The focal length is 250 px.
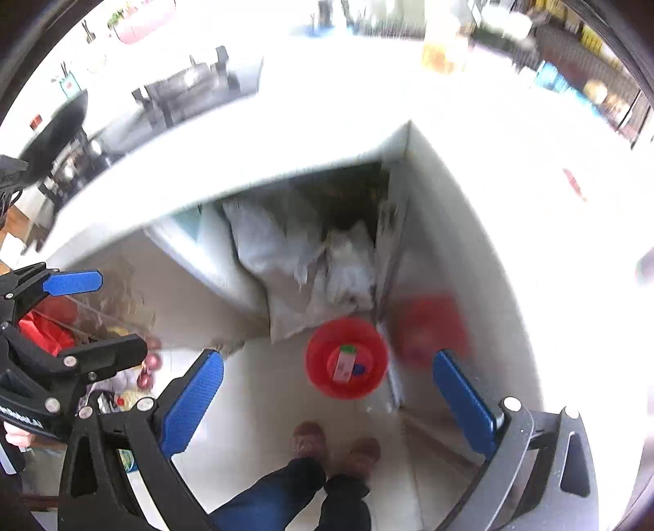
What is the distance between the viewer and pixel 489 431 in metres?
0.051

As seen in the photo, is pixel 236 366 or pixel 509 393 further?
pixel 236 366

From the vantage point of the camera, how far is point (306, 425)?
70.5cm

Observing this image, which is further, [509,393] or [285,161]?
[285,161]

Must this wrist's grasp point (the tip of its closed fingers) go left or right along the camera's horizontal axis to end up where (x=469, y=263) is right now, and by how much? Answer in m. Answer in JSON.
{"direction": "right", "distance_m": 0.086}

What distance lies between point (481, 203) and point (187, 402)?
0.162 meters

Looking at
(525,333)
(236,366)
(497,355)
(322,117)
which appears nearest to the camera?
(525,333)

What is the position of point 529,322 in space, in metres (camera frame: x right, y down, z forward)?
(0.094, 0.021, 0.087)

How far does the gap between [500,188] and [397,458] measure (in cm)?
85.1

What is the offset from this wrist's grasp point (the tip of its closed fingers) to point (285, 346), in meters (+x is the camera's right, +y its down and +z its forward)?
(-0.145, 0.200, 0.698)

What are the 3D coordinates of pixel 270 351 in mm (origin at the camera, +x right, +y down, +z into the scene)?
(-198, 257, 824)

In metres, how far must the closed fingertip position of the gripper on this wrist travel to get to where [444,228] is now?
0.113

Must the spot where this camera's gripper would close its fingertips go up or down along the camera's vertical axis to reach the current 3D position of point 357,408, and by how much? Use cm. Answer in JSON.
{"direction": "down", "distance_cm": 39.0}

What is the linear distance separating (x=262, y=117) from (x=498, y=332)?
213mm

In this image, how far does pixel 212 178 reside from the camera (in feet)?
0.543

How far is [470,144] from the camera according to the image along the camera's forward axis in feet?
0.403

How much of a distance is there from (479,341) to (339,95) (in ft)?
0.699

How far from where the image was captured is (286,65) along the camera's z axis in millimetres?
208

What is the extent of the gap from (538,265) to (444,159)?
0.271 ft

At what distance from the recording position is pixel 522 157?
0.123 m

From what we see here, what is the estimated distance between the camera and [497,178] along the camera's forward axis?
11.3 cm

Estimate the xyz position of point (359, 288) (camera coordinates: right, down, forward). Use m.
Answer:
(0.079, 0.027, 0.622)

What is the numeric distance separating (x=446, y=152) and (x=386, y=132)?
0.162 feet

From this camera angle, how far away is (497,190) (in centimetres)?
11.2

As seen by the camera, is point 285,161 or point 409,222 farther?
point 409,222

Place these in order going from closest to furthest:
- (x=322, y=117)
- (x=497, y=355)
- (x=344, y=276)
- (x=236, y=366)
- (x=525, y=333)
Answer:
(x=525, y=333) < (x=497, y=355) < (x=322, y=117) < (x=344, y=276) < (x=236, y=366)

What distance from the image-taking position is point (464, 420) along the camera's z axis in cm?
6.7
